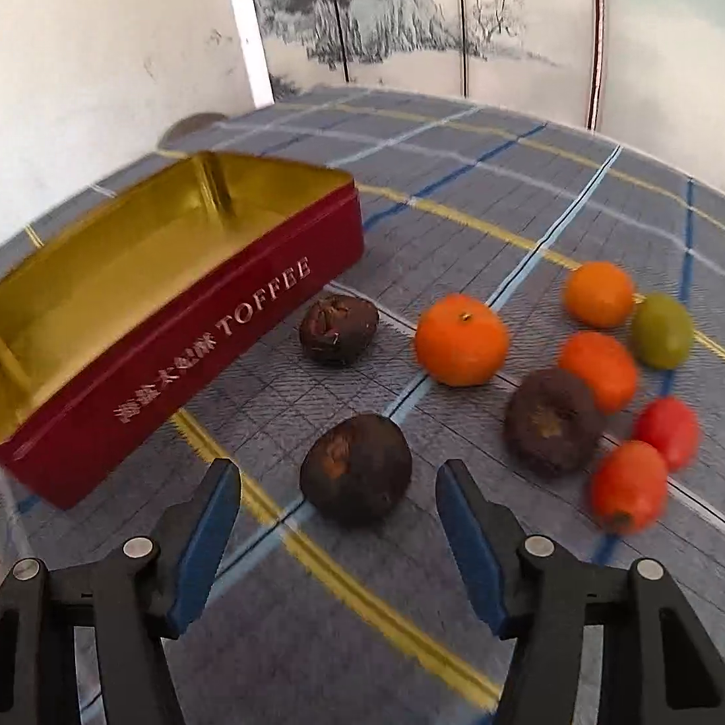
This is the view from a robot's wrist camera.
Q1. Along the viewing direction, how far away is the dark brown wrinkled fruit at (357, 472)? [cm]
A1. Roughly 12.0 cm

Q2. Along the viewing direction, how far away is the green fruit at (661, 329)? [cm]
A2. Roughly 14.9 cm

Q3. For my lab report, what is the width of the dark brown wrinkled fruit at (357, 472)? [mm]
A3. Roughly 37 mm

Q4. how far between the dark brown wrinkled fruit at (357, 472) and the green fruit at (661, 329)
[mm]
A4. Roughly 160 mm

